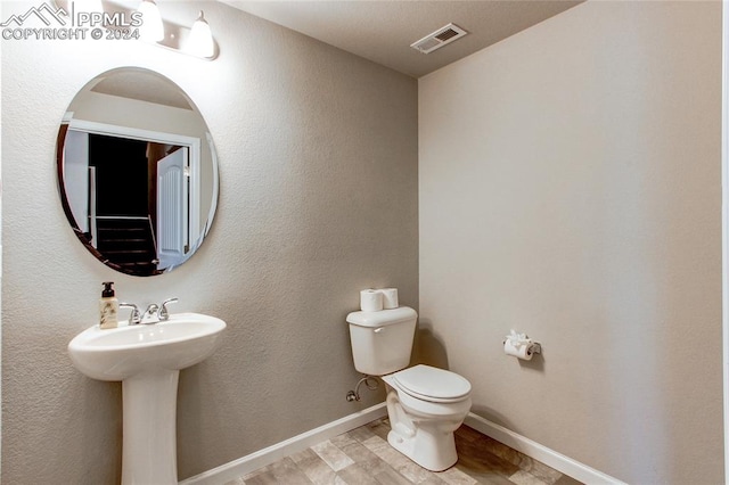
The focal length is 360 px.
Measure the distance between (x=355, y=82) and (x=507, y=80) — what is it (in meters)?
0.92

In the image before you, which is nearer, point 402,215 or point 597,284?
point 597,284

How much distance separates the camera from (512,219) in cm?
208

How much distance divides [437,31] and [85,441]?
2.57 meters

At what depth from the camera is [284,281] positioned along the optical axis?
200cm

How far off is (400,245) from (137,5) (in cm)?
190

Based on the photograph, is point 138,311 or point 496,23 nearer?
point 138,311

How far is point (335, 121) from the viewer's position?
2.20 metres

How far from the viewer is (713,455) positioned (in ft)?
4.69

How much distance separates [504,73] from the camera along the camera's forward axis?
211 centimetres

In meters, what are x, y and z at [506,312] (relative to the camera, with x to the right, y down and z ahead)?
(0.84, 0.41, 2.11)

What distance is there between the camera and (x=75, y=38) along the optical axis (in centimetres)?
143

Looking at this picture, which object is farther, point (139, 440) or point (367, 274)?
point (367, 274)

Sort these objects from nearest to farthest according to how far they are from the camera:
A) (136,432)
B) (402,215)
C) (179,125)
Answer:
(136,432) < (179,125) < (402,215)

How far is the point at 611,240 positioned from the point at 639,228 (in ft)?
0.41

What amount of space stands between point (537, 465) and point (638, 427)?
0.56 metres

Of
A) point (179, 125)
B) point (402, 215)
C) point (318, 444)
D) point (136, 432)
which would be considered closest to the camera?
point (136, 432)

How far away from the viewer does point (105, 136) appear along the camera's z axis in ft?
4.96

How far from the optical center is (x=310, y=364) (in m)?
2.10

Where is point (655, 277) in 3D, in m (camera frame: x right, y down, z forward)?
(1.28, 0.15, 1.57)

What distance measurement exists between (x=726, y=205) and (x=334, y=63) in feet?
6.82

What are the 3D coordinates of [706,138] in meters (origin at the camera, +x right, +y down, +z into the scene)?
(1.37, -0.42, 1.43)

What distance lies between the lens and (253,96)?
188cm
